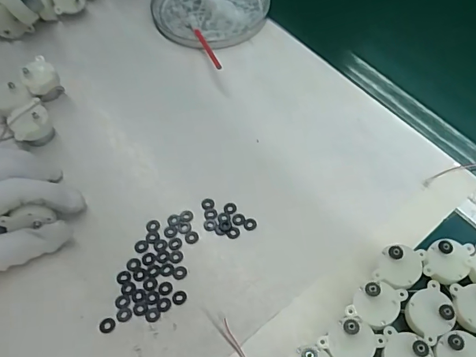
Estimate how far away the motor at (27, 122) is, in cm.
36.9
